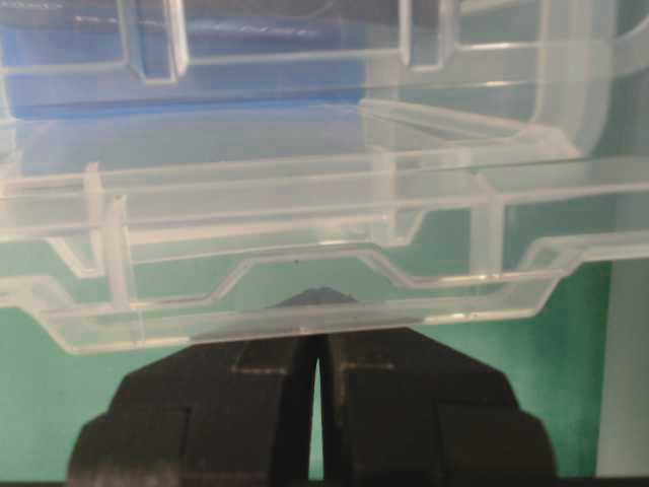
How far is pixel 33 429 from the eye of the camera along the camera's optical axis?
0.331m

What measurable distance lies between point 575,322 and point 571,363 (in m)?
0.026

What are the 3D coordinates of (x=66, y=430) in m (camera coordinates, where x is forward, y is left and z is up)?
(0.336, 0.129, -0.091)

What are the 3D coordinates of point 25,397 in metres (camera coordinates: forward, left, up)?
(0.325, 0.145, -0.071)

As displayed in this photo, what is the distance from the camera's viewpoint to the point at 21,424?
0.329m

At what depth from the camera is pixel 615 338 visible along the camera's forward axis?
1.288ft

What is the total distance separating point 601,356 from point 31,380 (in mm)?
321

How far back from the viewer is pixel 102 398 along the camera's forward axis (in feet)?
1.104

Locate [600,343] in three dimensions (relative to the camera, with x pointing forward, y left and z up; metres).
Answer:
(0.396, -0.169, -0.055)

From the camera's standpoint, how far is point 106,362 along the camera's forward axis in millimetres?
331

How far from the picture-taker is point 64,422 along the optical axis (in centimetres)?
33.4

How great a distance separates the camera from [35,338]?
0.320 meters

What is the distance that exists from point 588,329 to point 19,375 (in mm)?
314

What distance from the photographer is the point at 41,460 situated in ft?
1.101

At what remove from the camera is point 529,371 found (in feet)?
1.274

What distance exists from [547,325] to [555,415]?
0.195 ft
